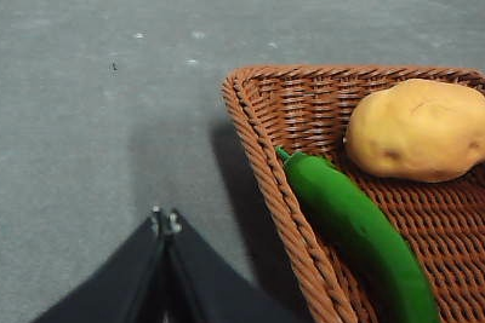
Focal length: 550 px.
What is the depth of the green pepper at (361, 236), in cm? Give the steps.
Actual span ≈ 3.2 cm
Edges: (337, 252), (387, 219)
Span in pixels = √((387 − 337)² + (252 − 219)²) = 60 px
Distance = focal length × actual span / span in pixels = 550 × 3.2 / 60 = 29.3 cm
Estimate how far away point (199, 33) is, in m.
0.60
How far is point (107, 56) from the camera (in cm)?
53.9
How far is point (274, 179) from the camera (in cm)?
26.7
